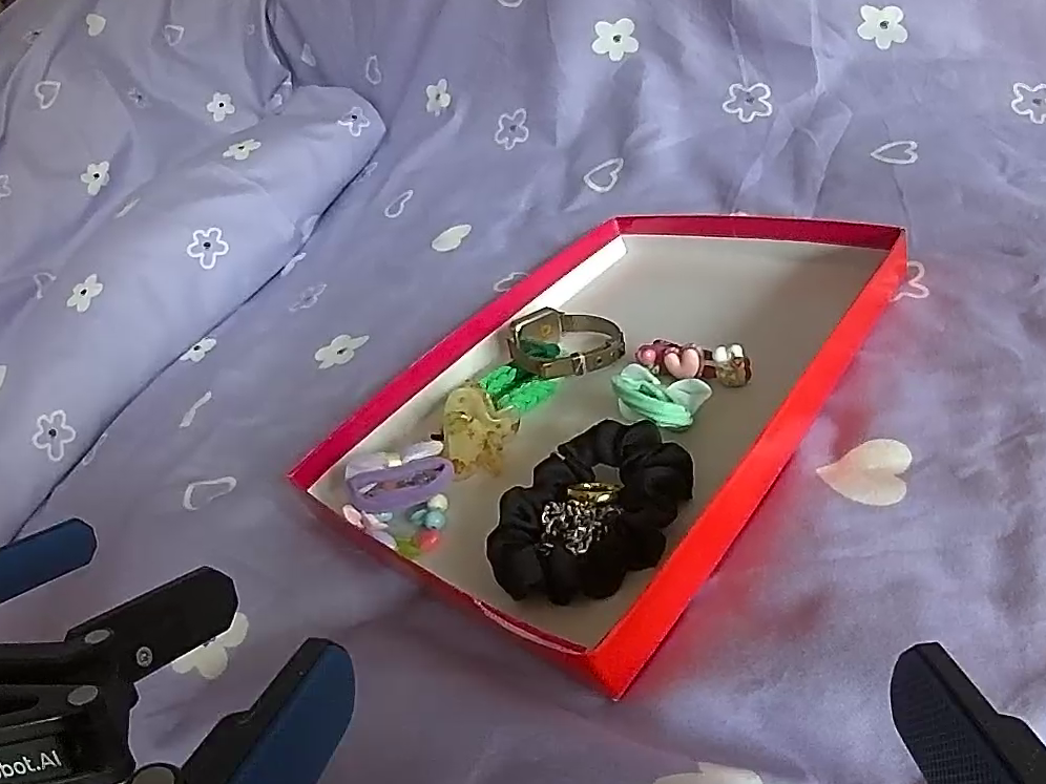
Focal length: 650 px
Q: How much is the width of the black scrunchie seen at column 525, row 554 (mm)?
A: 83 mm
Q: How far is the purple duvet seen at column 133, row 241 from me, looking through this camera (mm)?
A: 493 mm
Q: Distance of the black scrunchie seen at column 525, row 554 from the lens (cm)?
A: 21.8 cm
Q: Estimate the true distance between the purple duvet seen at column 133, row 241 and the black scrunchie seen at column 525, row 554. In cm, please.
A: 59.0 cm
